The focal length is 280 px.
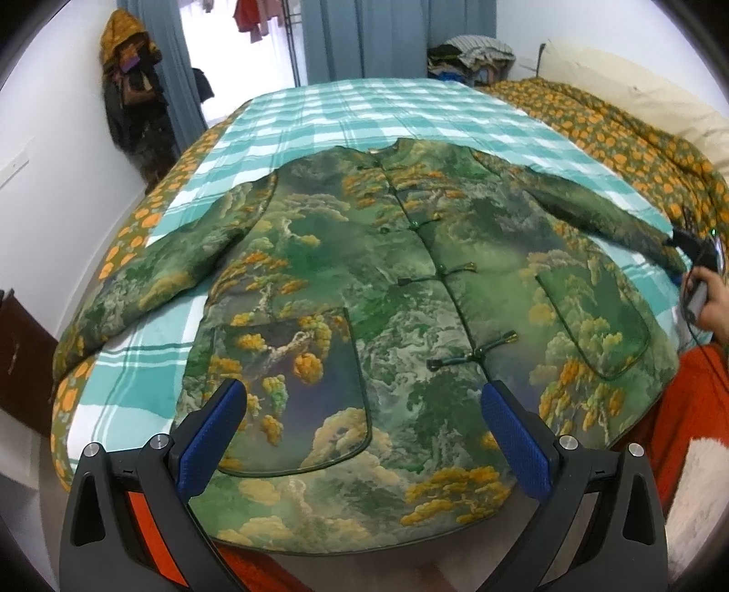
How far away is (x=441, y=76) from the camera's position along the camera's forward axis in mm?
1696

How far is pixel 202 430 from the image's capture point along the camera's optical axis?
72mm

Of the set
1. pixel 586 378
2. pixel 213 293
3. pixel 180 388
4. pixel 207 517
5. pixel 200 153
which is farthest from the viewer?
pixel 200 153

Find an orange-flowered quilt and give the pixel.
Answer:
(638,150)

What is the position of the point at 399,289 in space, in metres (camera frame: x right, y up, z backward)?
(0.035, 0.013, -0.266)

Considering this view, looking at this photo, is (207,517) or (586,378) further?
(586,378)

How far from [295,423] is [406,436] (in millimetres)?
80

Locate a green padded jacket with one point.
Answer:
(410, 292)

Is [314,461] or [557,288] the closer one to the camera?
[314,461]

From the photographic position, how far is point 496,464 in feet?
0.502

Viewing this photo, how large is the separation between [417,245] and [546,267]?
154 millimetres

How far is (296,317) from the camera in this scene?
10.09 inches

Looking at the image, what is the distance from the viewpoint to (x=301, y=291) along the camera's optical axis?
27.7cm

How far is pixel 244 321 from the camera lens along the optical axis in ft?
0.845

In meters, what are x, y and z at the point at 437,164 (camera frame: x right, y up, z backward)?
(0.132, 0.244, -0.440)

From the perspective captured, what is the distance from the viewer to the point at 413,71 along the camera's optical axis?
1676 mm

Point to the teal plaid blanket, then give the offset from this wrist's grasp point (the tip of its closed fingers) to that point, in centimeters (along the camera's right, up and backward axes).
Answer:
(387, 109), offset (8.8, 68.6, -65.6)

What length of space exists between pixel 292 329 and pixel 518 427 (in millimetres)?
207

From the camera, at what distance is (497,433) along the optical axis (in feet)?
0.296

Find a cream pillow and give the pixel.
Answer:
(638, 91)

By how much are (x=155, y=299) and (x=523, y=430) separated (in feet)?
1.279
